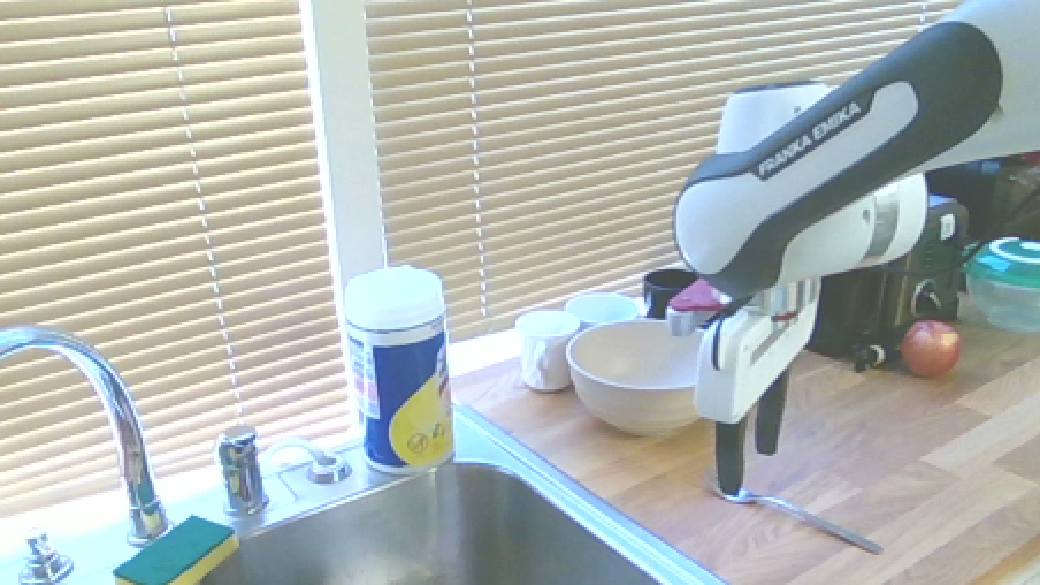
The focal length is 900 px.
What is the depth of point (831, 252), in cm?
60.9
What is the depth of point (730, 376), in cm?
70.5
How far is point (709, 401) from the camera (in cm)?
72.0
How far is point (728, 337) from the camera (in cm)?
70.5
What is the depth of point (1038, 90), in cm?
43.3
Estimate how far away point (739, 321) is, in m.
0.723
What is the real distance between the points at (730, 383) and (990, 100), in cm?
30.8
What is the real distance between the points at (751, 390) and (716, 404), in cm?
4.2
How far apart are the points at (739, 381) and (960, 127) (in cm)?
29.5
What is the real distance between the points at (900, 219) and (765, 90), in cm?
14.0
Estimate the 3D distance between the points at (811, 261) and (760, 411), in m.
0.277
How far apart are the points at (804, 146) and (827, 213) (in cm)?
4.3
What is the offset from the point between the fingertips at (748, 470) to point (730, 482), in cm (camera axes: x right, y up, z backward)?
-3.0, -0.4, 4.2
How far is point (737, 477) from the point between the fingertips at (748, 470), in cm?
5.6
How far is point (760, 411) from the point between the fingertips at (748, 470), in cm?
5.9
